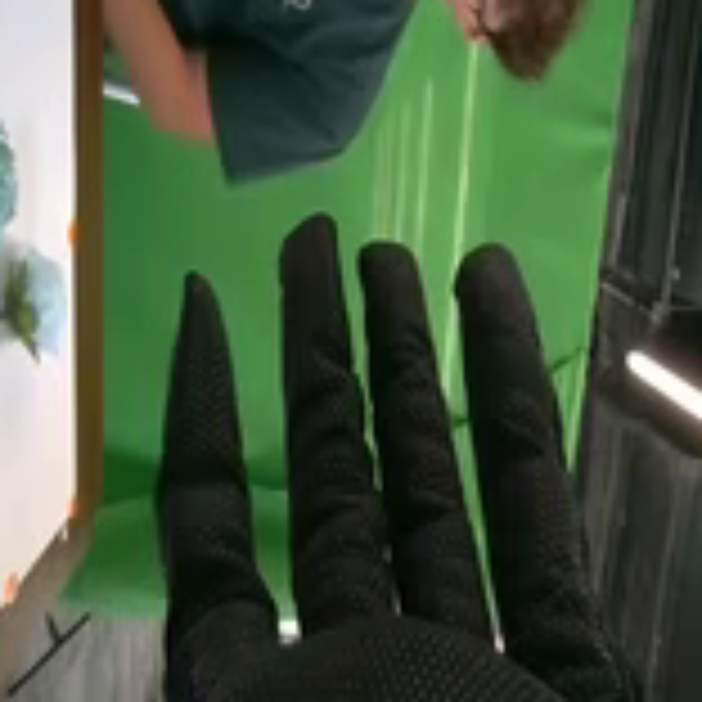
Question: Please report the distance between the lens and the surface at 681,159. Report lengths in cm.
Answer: 230.2 centimeters

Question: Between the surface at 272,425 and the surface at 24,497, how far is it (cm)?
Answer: 105.0 centimeters

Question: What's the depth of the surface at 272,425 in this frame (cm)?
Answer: 144.2 centimeters

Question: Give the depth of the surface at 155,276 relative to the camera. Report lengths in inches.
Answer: 53.9 inches

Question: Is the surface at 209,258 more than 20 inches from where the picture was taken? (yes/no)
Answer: Yes

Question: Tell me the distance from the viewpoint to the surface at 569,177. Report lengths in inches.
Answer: 55.8 inches

